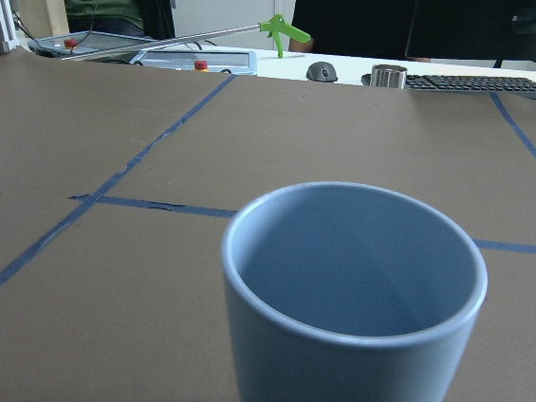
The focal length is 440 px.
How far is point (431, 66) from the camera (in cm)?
126.7
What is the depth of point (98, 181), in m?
0.38
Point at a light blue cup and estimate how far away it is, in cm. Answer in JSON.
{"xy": [357, 285], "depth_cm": 18.1}
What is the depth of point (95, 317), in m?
0.24
